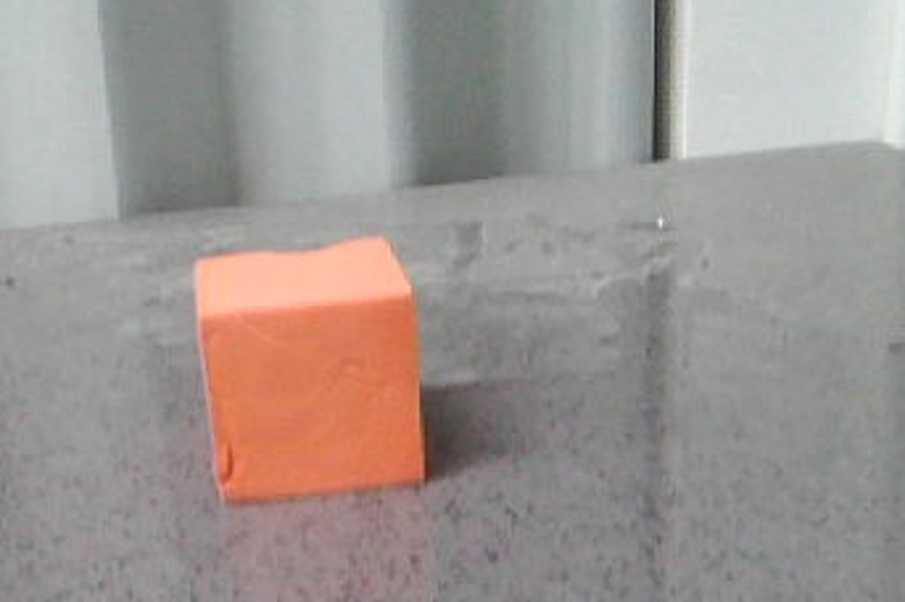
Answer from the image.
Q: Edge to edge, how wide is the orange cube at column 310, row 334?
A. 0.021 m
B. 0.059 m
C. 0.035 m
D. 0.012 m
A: B. 0.059 m
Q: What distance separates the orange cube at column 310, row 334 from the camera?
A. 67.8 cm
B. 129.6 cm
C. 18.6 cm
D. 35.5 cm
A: D. 35.5 cm
